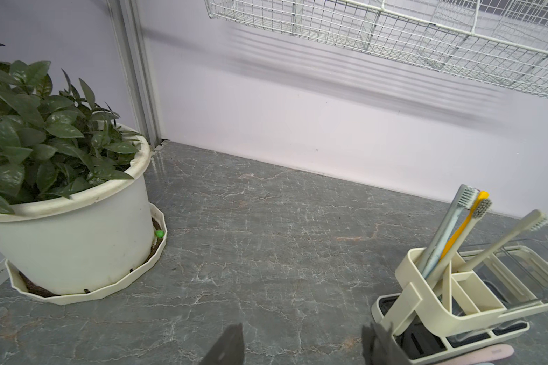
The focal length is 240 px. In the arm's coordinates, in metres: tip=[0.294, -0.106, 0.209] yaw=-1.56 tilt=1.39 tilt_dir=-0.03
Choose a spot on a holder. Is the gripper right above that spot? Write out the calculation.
Holder: pixel (433, 300)
Spot straight below the gripper: below the image
Error right in the image ≈ 0.151 m
Error up in the image ≈ 0.084 m
Image right, in the arm's axes = (cos(yaw), sin(yaw)) = (cos(-1.56), sin(-1.56)) = (0.011, -1.000)
Image up, in the arm's axes = (-sin(yaw), cos(yaw)) = (1.000, 0.011)
Move = error right * image right + error up * image up = 0.151 * (0.011, -1.000) + 0.084 * (1.000, 0.011) = (0.086, -0.150) m
Goal = tip + move = (0.294, -0.106) + (0.086, -0.150) = (0.380, -0.256) m
Length of the move = sqrt(0.086^2 + (-0.150)^2) = 0.173 m
Lined up (within 0.02 m)? 0.173 >= 0.02, so no
